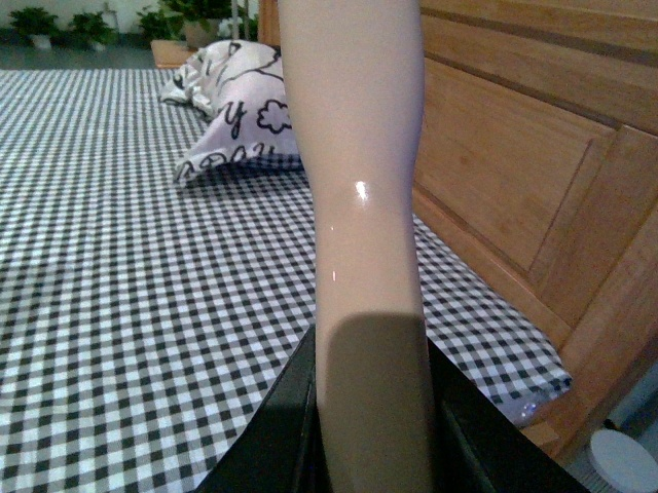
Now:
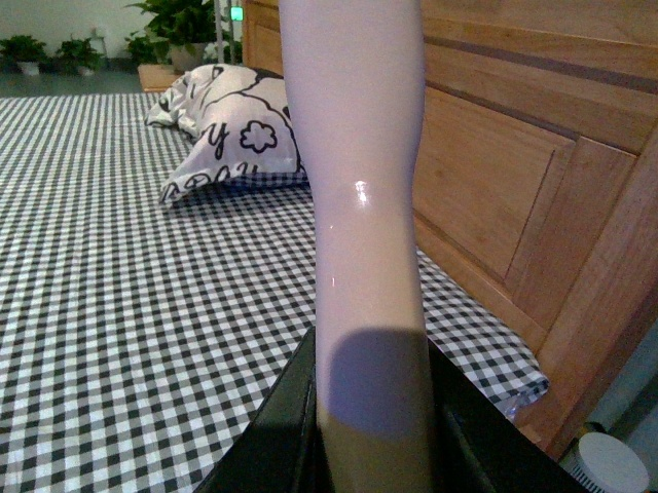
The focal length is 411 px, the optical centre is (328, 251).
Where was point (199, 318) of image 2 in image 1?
[214, 301]
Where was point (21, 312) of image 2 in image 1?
[34, 289]
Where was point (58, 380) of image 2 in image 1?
[71, 360]
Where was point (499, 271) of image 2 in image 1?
[522, 264]
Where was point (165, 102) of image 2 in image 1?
[179, 78]
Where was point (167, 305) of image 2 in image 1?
[181, 287]
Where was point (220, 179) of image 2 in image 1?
[236, 159]
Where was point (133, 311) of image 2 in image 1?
[146, 292]
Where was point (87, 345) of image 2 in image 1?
[101, 325]
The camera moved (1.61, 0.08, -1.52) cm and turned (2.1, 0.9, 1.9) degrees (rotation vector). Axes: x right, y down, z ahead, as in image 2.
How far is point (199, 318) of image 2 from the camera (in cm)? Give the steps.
In image 1: (214, 301)
Lens distortion: small
With the camera's turn undone = (214, 301) rotated by (-2.1, -0.9, -1.9) degrees = (208, 321)
Shift in x = 208 - 199 = 9 px, too small to triangulate
Depth by eye ≈ 50.2 cm
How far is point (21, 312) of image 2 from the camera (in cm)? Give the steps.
In image 1: (34, 289)
Lens distortion: small
With the camera's turn undone = (34, 289) rotated by (-2.1, -0.9, -1.9) degrees = (24, 315)
Shift in x = 24 - 21 = 3 px, too small to triangulate
Depth by eye ≈ 48.9 cm
